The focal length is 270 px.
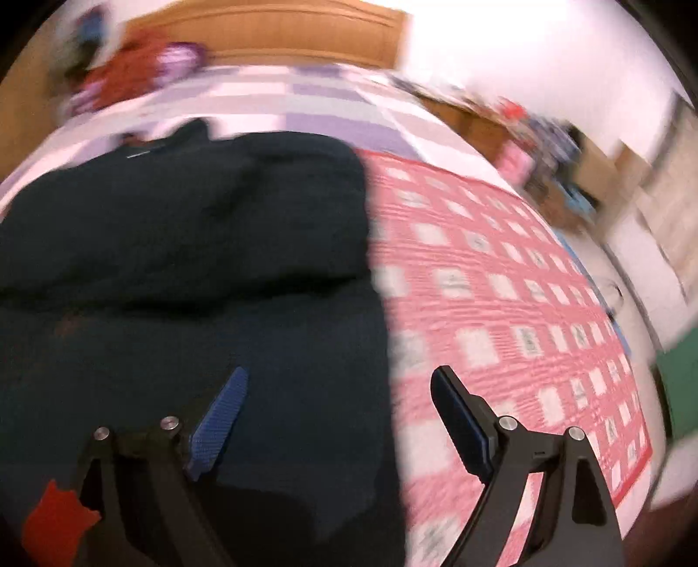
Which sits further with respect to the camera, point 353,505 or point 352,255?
point 352,255

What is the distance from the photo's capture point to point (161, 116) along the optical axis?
511mm

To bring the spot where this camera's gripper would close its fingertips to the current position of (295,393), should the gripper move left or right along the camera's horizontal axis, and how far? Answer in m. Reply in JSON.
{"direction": "left", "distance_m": 0.025}

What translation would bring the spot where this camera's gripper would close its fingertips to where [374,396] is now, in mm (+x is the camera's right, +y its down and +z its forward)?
(17, 19, 14)

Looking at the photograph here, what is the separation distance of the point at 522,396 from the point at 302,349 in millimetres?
212

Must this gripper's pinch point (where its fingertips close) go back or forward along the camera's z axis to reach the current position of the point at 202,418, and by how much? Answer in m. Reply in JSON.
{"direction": "back", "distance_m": 0.062}

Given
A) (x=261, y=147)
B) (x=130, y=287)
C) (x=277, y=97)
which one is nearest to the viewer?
(x=130, y=287)

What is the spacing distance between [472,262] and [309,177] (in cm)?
22.5

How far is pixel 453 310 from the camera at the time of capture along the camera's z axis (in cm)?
25.0

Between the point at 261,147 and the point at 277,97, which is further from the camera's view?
the point at 277,97

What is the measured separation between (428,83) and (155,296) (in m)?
2.124

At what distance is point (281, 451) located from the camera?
0.110 metres

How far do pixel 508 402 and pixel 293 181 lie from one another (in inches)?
10.29

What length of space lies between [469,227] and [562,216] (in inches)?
85.22

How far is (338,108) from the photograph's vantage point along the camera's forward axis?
67.4 centimetres

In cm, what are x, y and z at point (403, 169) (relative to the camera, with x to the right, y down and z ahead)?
(11.0, -23.1, 43.9)

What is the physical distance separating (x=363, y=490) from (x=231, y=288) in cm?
13.6

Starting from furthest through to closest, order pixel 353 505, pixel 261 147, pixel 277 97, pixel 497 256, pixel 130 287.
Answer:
pixel 277 97 → pixel 497 256 → pixel 261 147 → pixel 130 287 → pixel 353 505

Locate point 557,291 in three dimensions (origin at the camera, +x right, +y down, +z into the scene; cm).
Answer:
(34.6, -0.9, 33.2)

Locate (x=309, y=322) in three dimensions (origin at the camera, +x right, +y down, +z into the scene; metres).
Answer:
(-0.020, 0.015, 0.156)

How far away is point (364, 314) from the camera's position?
0.568ft

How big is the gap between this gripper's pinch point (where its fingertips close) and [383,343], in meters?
0.048

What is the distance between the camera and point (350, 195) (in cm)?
19.8

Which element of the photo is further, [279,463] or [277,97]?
[277,97]

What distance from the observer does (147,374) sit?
114mm

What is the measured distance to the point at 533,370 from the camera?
22.2 centimetres

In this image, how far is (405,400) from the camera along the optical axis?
0.184 metres
